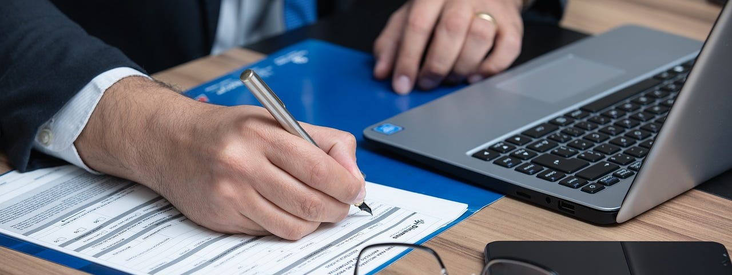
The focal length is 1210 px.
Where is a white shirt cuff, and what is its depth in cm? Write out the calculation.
Position in the image: (77, 118)
Endpoints: (47, 153), (120, 67)
Apparent span = √((120 − 47)² + (153 − 67)²) = 113 px
Physical span ≈ 9.4 cm
Depth = focal length × physical span ÷ apparent span = 1210 × 9.4 ÷ 113 = 100.7 cm
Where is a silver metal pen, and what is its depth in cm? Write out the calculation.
Position in the image: (279, 112)
Endpoints: (243, 72), (372, 214)
Apparent span = √((372 − 243)² + (214 − 72)²) = 192 px
Physical span ≈ 13.6 cm
Depth = focal length × physical span ÷ apparent span = 1210 × 13.6 ÷ 192 = 85.7 cm
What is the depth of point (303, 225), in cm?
88.2
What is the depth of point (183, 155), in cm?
91.4
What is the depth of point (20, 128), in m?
1.019
